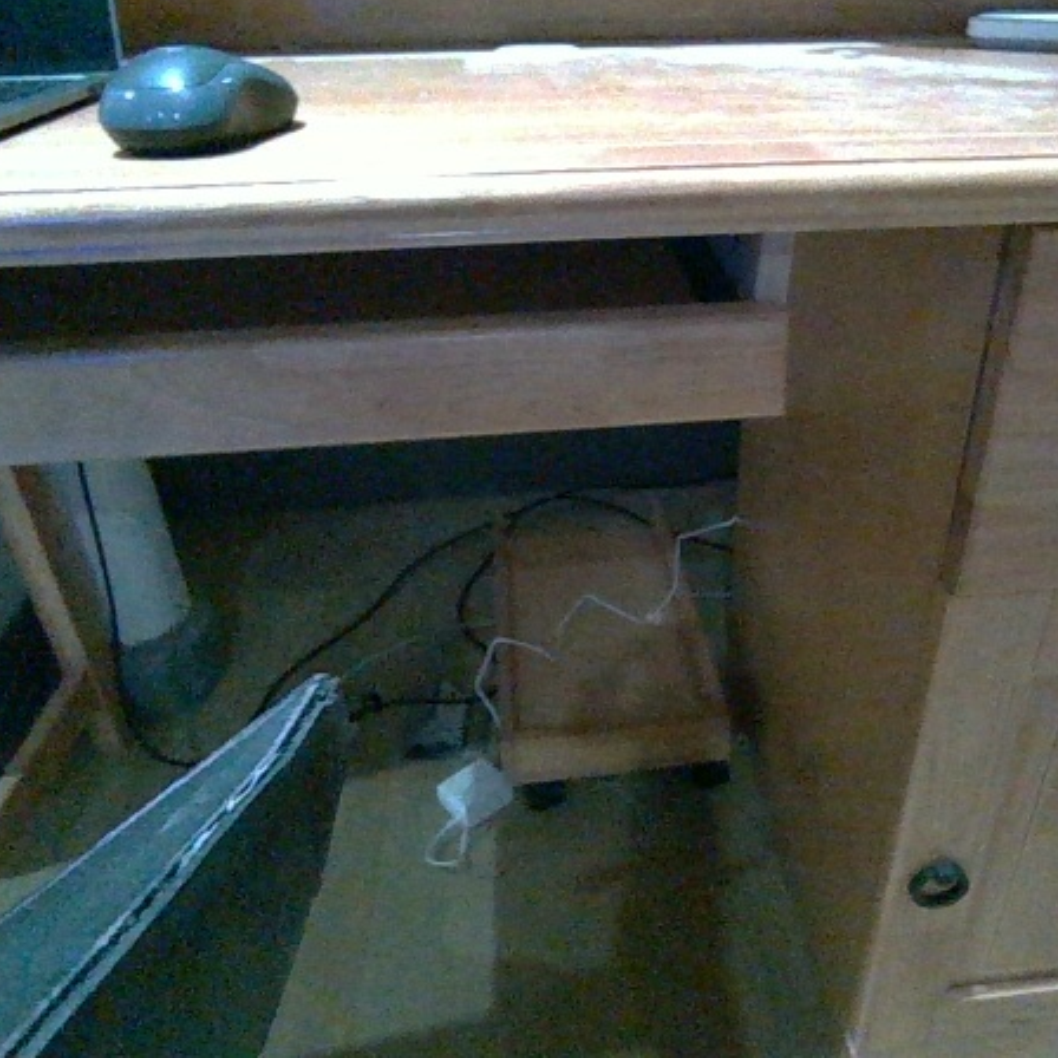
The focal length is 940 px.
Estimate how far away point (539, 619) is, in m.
1.15
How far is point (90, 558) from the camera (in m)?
1.02
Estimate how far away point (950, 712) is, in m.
0.53
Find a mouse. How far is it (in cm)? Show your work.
Location: (180, 100)
Edges: (100, 100), (296, 100)
Apparent size = 296 - 100 = 196 px
Physical size ≈ 7.9 cm
Distance = focal length · physical size / apparent size = 940 · 7.9 / 196 = 37.9 cm
